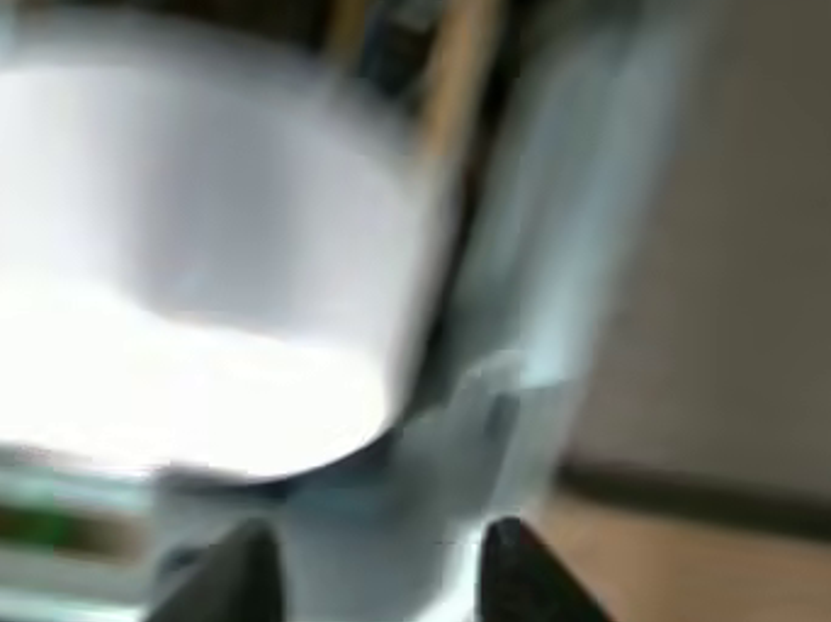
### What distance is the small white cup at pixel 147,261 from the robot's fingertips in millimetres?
56 mm

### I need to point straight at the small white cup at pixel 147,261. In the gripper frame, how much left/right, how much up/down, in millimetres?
left: 33 mm, up: 22 mm

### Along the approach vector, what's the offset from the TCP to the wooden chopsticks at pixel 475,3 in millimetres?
133 mm

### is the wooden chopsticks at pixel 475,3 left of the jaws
no

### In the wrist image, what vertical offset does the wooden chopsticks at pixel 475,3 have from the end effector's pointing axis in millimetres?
up: 49 mm

